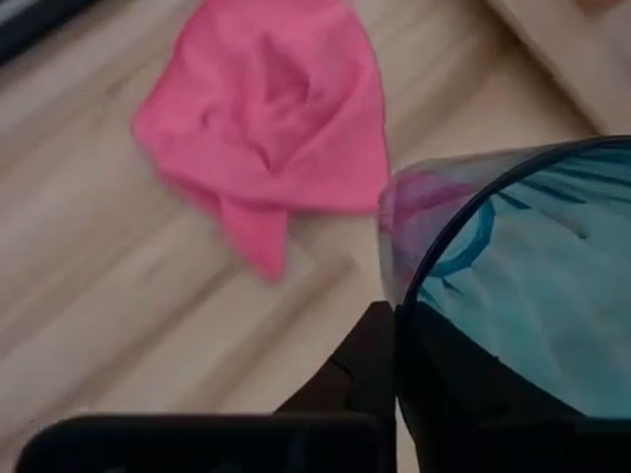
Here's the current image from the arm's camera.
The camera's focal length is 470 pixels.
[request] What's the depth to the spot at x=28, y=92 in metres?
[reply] Somewhere near 0.40m.
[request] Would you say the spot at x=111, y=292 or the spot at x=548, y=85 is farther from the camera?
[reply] I'd go with the spot at x=548, y=85.
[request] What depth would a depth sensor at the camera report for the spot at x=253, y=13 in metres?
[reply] 0.42m.
